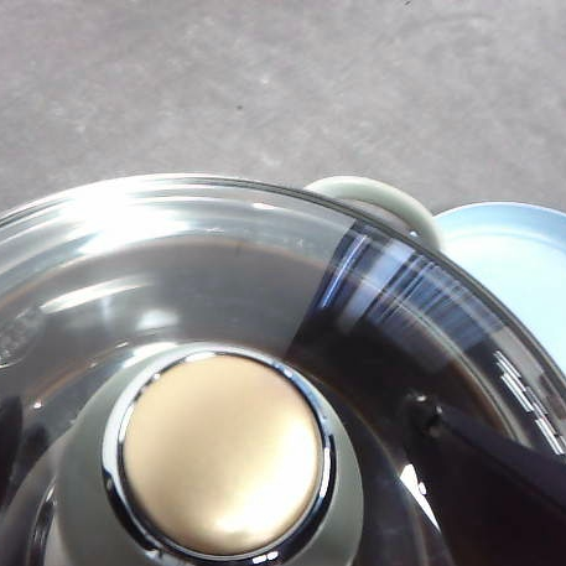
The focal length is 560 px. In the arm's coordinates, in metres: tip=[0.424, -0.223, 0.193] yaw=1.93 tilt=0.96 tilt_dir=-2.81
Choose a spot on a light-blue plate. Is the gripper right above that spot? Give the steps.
Light-blue plate: pixel (535, 254)
Where the gripper would land: (213, 411)
Gap right in the picture ≈ 0.223 m
Gap up in the picture ≈ 0.183 m
Picture right, in the arm's axes = (cos(yaw), sin(yaw)) = (cos(1.93), sin(1.93)) = (-0.352, 0.936)
Picture up, in the arm's axes = (-sin(yaw), cos(yaw)) = (-0.936, -0.352)
Move = gap right * picture right + gap up * picture up = 0.223 * (-0.352, 0.936) + 0.183 * (-0.936, -0.352) = (-0.250, 0.144) m
Target = tip + move = (0.424, -0.223) + (-0.250, 0.144) = (0.174, -0.079) m
Length of the move = sqrt((-0.250)^2 + 0.144^2) = 0.289 m
Lined up (within 0.02 m)? 0.289 >= 0.02, so no
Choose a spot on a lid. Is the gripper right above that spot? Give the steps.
Lid: pixel (89, 279)
Where the gripper would land: (213, 411)
Gap right in the picture ≈ -0.042 m
Gap up in the picture ≈ 0.067 m
Picture right, in the arm's axes = (cos(yaw), sin(yaw)) = (cos(1.93), sin(1.93)) = (-0.352, 0.936)
Picture up, in the arm's axes = (-sin(yaw), cos(yaw)) = (-0.936, -0.352)
Move = gap right * picture right + gap up * picture up = -0.042 * (-0.352, 0.936) + 0.067 * (-0.936, -0.352) = (-0.048, -0.063) m
Target = tip + move = (0.424, -0.223) + (-0.048, -0.063) = (0.376, -0.286) m
Length of the move = sqrt((-0.048)^2 + (-0.063)^2) = 0.079 m
Lined up (within 0.02 m)? 0.079 >= 0.02, so no
